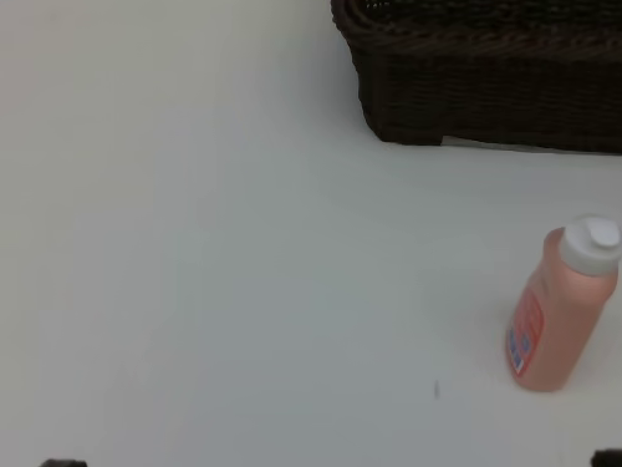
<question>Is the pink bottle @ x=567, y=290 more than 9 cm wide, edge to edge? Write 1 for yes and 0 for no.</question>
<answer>0</answer>
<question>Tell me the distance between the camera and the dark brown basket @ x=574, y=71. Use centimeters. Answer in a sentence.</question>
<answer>The dark brown basket @ x=574, y=71 sits 45.6 cm from the camera.</answer>
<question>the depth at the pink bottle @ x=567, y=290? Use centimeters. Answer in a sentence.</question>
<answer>The distance from the camera to the pink bottle @ x=567, y=290 is 34.2 cm.</answer>
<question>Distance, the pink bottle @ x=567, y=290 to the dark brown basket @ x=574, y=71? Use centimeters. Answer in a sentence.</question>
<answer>The actual distance between the pink bottle @ x=567, y=290 and the dark brown basket @ x=574, y=71 is close to 17.9 cm.</answer>
